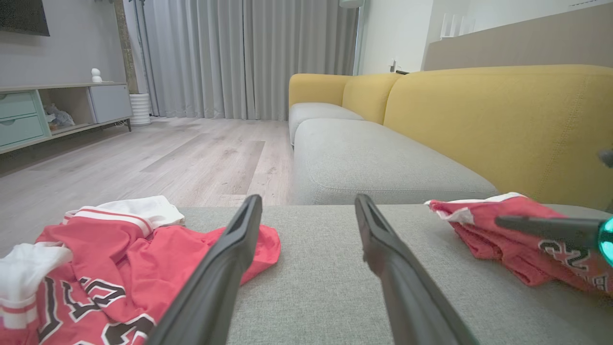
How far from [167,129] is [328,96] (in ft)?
6.156

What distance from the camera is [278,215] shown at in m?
0.377

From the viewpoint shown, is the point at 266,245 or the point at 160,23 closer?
the point at 266,245

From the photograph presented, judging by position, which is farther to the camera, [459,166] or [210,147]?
[210,147]

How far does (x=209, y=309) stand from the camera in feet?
0.181

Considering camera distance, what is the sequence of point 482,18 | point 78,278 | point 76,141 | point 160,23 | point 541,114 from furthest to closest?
point 160,23, point 76,141, point 482,18, point 541,114, point 78,278

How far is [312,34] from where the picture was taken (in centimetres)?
319.1

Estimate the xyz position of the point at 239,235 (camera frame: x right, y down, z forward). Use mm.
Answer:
(-21, 17, 74)

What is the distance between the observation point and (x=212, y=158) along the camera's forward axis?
1761mm

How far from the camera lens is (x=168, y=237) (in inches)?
10.44

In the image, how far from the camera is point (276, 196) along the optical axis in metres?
1.247

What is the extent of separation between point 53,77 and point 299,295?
291.8 cm

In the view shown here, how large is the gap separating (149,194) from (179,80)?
2.757 meters

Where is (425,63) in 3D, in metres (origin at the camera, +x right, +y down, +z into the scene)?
(0.852, -0.856, 1.653)

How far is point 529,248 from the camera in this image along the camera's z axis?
0.806 feet

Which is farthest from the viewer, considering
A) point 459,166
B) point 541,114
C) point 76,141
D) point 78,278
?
point 76,141

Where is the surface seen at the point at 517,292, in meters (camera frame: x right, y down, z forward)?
(0.220, 0.114, 0.234)

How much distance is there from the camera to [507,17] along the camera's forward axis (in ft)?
4.142

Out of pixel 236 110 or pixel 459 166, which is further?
pixel 236 110

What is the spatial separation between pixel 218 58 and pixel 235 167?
7.875ft

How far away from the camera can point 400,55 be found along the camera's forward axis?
198.2 cm

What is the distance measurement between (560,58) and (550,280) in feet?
3.366

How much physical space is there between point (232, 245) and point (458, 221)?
31.5 cm
